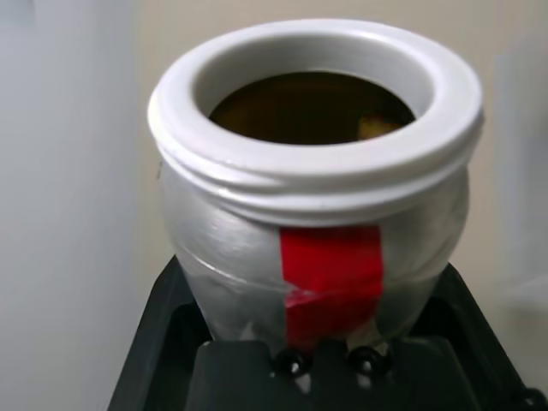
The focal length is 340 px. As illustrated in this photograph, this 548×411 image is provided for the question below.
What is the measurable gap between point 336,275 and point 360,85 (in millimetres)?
49

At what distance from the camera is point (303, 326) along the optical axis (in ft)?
0.203

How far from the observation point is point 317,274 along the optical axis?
0.186 feet

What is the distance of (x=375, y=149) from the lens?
53 mm

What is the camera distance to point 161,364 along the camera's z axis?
0.069m

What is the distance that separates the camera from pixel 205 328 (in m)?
0.081

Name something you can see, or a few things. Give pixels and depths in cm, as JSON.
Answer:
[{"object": "bottle", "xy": [235, 243], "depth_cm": 5.8}]

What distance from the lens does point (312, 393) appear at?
0.177 ft

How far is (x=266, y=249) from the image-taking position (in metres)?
0.056

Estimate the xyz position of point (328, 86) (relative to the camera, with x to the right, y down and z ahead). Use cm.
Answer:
(1.3, -3.0, 8.4)

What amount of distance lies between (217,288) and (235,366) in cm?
1.4

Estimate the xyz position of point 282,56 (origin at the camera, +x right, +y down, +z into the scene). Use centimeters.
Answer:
(0.2, -3.5, 7.8)

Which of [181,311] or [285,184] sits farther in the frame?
[181,311]

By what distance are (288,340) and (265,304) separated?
10 millimetres

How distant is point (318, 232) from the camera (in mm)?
57

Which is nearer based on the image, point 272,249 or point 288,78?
point 272,249

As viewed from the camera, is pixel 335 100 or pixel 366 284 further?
pixel 335 100
